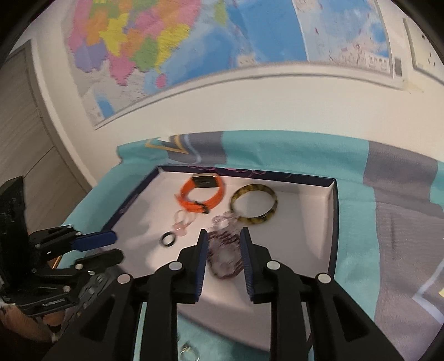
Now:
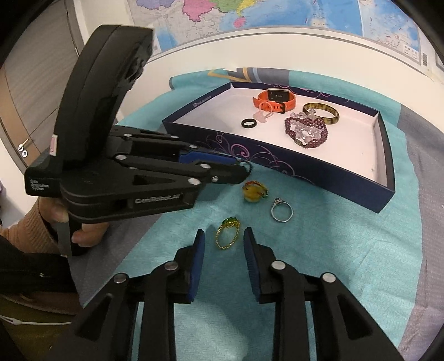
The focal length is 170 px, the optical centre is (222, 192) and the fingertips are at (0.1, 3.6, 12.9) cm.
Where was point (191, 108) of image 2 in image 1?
[118, 217]
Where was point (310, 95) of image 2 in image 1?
[241, 176]
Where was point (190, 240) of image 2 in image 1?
out of view
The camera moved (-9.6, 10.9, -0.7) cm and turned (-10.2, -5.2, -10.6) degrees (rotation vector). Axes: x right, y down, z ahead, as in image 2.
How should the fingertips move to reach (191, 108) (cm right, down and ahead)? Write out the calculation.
Same point in image 1: (118, 217)
Lens distortion: too large to triangulate
Estimated depth ≈ 26.3 cm
Right of the camera ≈ -5.5 cm
Down from the camera ≈ -14.3 cm
From the fingertips = (right, down, depth) - fingertips = (-5.5, -14.3, 26.3) - (0.1, 3.6, 12.9) = (-5.6, -17.9, 13.4) cm
Between the fingers? no
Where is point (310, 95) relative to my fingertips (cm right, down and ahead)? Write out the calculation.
Same point in image 1: (241, 176)
Lens distortion: too large to triangulate
Estimated depth ≈ 22.9 cm
Right of the camera ≈ 14.9 cm
Down from the camera ≈ -16.4 cm
From the fingertips = (right, down, depth) - fingertips = (14.9, -16.4, 22.9) - (0.1, 3.6, 12.9) = (14.8, -20.0, 10.0) cm
Between the fingers? no
